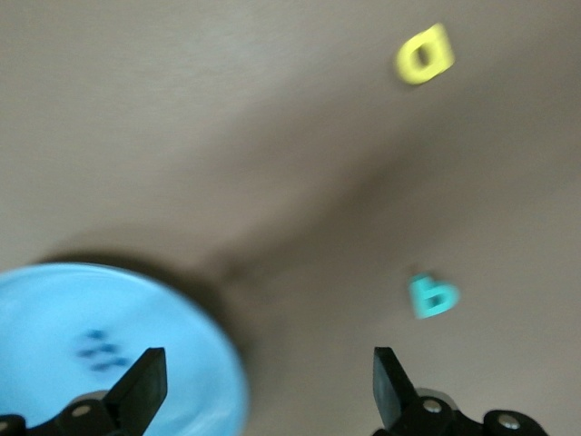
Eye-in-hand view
Query: For this image, determine the depth of the blue plate near <55, 309>.
Result: 23.2 cm
Query: Would the point at <44, 329> be more than 13 cm from the camera in this shot?
Result: Yes
Query: Quick one: depth of the point at <113, 54>?
Result: 19.0 cm
Query: which one closer to camera, the point at <147, 38> or the point at <83, 231>?
Result: The point at <147, 38>
Query: Let me know the depth of the point at <299, 133>.
Result: 20.7 cm
